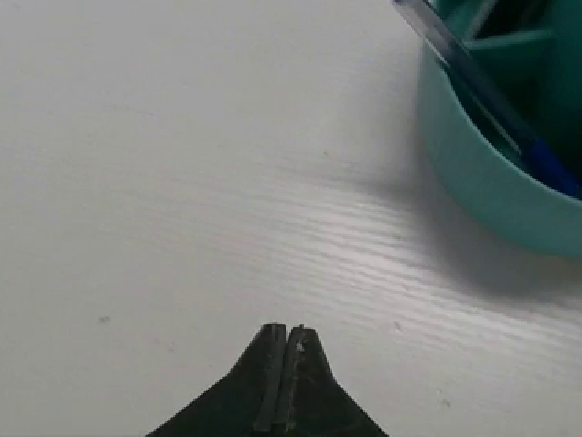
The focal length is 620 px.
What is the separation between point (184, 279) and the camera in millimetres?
308

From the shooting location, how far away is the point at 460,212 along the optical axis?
0.992 ft

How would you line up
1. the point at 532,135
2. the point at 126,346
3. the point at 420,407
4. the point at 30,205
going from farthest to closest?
the point at 30,205, the point at 126,346, the point at 420,407, the point at 532,135

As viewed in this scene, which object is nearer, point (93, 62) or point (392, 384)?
point (392, 384)

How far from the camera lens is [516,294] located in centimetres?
28.8

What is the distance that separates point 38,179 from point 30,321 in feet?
0.246

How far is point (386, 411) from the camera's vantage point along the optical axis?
0.280m

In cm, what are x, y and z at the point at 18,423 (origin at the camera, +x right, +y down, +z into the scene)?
(-13.3, 10.0, 29.6)

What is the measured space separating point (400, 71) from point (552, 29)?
11.6 cm

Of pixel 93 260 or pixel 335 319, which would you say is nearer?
pixel 335 319

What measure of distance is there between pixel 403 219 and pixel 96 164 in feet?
0.532

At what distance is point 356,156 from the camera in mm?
317

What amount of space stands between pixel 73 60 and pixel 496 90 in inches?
9.21

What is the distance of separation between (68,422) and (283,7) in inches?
9.54

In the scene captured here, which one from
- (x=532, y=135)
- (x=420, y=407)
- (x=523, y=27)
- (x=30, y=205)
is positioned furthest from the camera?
(x=30, y=205)

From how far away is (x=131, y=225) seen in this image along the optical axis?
0.319m

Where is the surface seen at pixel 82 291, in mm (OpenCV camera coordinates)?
(-104, 37, 312)

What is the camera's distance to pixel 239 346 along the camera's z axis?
0.295 m

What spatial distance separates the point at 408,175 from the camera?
0.311 meters

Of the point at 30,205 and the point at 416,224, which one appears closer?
the point at 416,224

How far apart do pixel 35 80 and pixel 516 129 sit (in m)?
0.257

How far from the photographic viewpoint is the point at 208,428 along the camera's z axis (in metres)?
0.083

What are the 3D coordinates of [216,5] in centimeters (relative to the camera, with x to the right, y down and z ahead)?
(-4.1, -11.6, 35.0)
